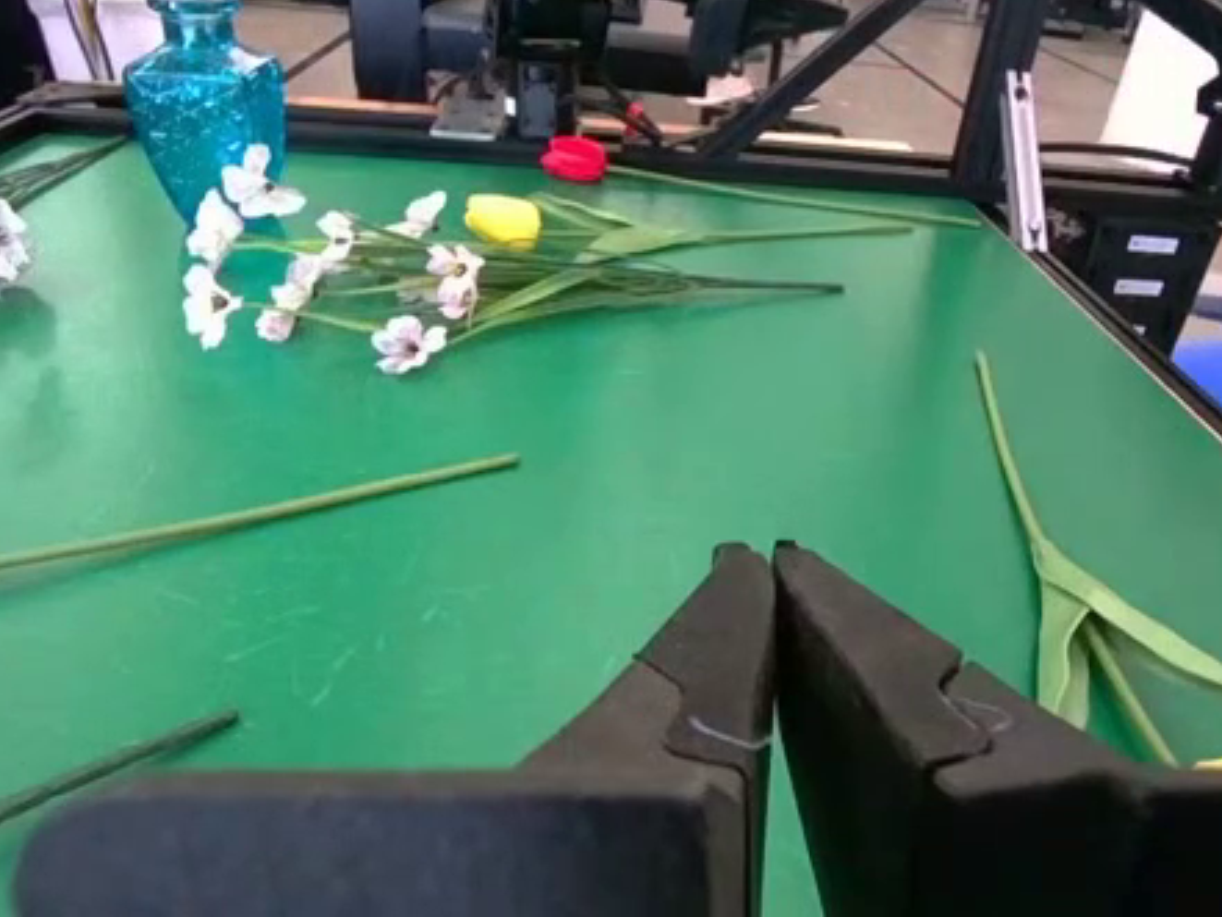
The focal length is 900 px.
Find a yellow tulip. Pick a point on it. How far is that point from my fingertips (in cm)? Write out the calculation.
Where the fingertips would meet: at (778, 583), depth ≈ 11.0 cm
Yellow tulip: at (500, 214), depth ≈ 52.8 cm
Ahead = object depth - fingertip depth = 52.8 - 11.0 = 41.8 cm
Right of the fingertips ≈ -12.5 cm
Down from the fingertips ≈ -14.4 cm
Distance = √(ahead² + right² + down²) = √(41.8² + (-12.5)² + (-14.4)²) = 45.9 cm
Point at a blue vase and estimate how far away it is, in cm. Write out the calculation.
Pixel: (203, 87)
Edge pixels: (136, 126), (272, 58)
Size in pixels = √((272 - 136)² + (126 - 58)²) = 152 px
True size ≈ 8.3 cm
Depth = focal length × true size / size in pixels = 900 × 8.3 / 152 = 49.1 cm
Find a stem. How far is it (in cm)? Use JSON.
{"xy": [253, 516], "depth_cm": 31.8}
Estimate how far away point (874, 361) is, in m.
0.478
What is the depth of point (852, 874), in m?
0.074
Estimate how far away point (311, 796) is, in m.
0.034
